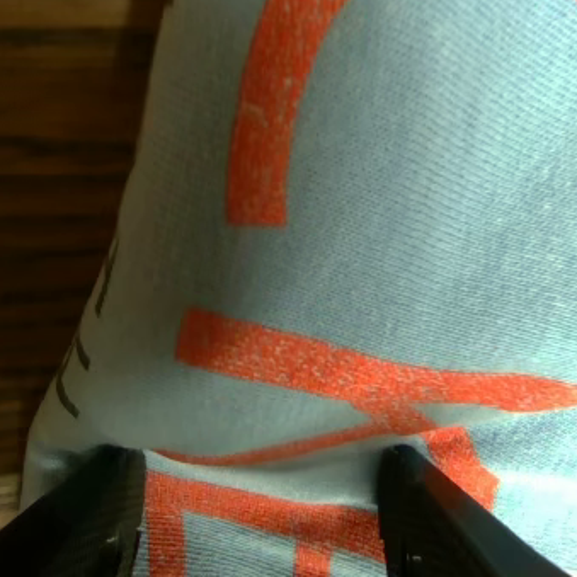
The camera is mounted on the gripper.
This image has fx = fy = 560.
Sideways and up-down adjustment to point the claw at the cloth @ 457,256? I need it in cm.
2.7 cm right; 4.1 cm up
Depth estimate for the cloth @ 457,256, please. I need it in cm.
7.5 cm
